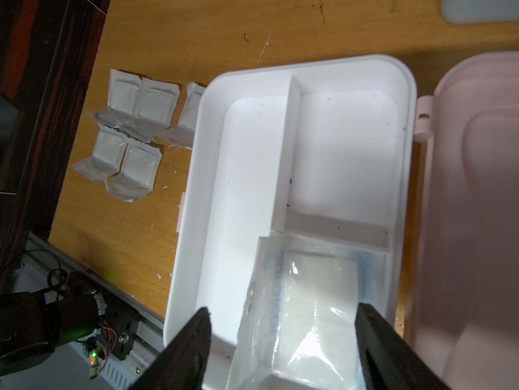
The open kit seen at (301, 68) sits 14.8 centimetres from the camera.
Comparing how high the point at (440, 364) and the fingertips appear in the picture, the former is lower.
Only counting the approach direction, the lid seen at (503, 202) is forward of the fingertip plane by 5.1 centimetres.
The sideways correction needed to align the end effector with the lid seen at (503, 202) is 13.1 centimetres right.
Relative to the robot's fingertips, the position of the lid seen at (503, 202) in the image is higher.
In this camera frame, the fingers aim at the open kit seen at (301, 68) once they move up.
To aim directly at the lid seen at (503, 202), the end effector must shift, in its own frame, up.
